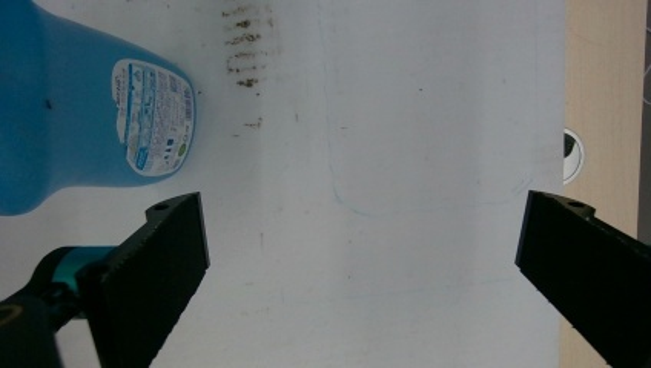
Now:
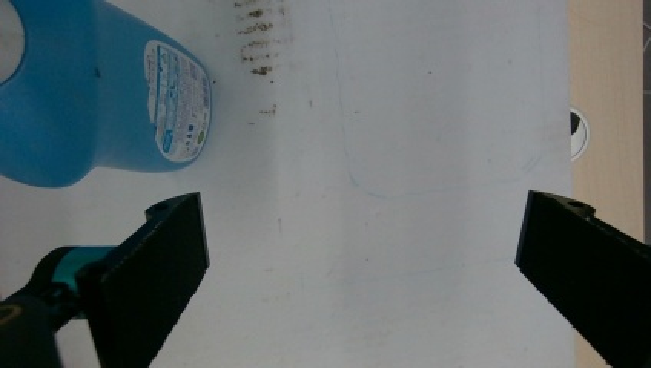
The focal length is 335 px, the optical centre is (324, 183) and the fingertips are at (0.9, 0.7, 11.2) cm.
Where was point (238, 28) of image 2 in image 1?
[225, 38]
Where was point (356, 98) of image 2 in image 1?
[345, 114]
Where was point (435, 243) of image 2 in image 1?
[420, 262]
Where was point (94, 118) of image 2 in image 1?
[45, 150]
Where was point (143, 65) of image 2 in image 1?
[110, 87]
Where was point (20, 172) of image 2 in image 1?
out of view
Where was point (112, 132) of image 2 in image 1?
[73, 158]
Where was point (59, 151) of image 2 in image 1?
[6, 183]
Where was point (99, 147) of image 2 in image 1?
[55, 176]
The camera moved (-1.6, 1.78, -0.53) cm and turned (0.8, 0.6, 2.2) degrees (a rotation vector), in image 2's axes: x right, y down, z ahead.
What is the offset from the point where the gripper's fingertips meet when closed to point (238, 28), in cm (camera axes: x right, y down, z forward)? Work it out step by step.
Same point in image 1: (225, 38)
Lens distortion: small
Without the rotation = (225, 38) rotated by (-0.8, -0.6, -2.2) degrees = (216, 47)
Parallax in x = 216 - 238 = -22 px
Pixels from centre = 216 - 324 = -108 px
Depth = (focal length * move right - pixels from centre * move ahead) / parallax = (335 * (-1.6) - (-108) * (-0.53)) / (-22) = (-536 - 57.24) / (-22) = -593.24 / (-22) = 27.0 cm
Right of the camera = (x - centre x) * depth / focal length = (238 - 324) * 27.0 / 335 = -6.9 cm
Down from the camera = (y - centre y) * depth / focal length = (28 - 183) * 27.0 / 335 = -12.5 cm
From the fingertips = (right, down, depth) - fingertips = (-6.9, -12.5, 27.0) - (0.9, 0.7, 11.2) = (-7.8, -13.2, 15.8) cm
Between the fingers? no
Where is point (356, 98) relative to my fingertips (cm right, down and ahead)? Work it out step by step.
Same point in image 1: (345, 114)
Lens distortion: small
Without the rotation = (345, 114) rotated by (-0.8, -0.6, -2.2) degrees = (339, 118)
Parallax in y = 118 - 98 = 20 px
Pixels from centre = 118 - 183 = -65 px
Depth = (focal length * move down - pixels from centre * move ahead) / parallax = (335 * 1.78 - (-65) * (-0.53)) / 20 = (596.3 - 34.45) / 20 = 561.85 / 20 = 28.1 cm
Right of the camera = (x - centre x) * depth / focal length = (356 - 324) * 28.1 / 335 = 2.7 cm
Down from the camera = (y - centre y) * depth / focal length = (98 - 183) * 28.1 / 335 = -7.1 cm
From the fingertips = (right, down, depth) - fingertips = (2.7, -7.1, 28.1) - (0.9, 0.7, 11.2) = (1.8, -7.8, 16.9) cm
Between the fingers? no
